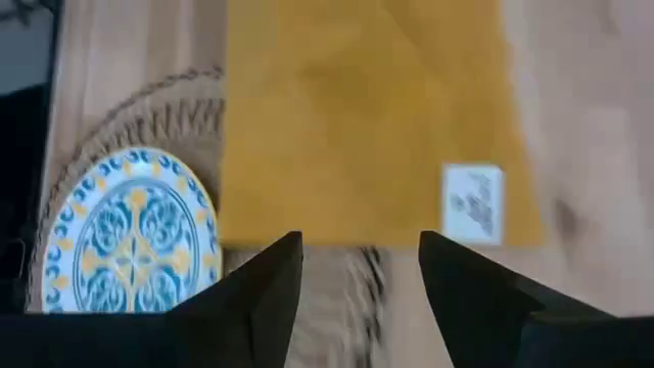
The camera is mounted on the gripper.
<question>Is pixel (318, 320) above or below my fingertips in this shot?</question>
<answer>Below.</answer>
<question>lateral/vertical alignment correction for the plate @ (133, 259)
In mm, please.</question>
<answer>Left: 186 millimeters and down: 109 millimeters.</answer>
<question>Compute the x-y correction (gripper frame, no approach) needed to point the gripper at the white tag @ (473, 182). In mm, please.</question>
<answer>Right: 86 millimeters and down: 21 millimeters.</answer>
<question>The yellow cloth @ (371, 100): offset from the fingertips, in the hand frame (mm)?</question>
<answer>Right: 22 millimeters, up: 27 millimeters and forward: 166 millimeters.</answer>
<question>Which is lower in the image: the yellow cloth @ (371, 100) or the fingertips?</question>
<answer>The fingertips.</answer>
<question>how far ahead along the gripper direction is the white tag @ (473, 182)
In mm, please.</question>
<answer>~113 millimeters.</answer>
